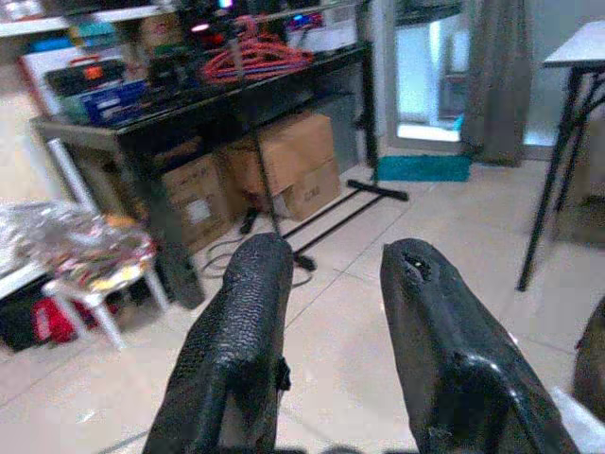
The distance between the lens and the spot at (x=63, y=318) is 122.5 cm.
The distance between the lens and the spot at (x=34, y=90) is 130.7 cm.
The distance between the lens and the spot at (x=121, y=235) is 110.9 cm.
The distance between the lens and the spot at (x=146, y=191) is 112.5 cm.
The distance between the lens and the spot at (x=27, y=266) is 122.4 cm.
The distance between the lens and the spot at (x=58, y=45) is 128.2 cm.
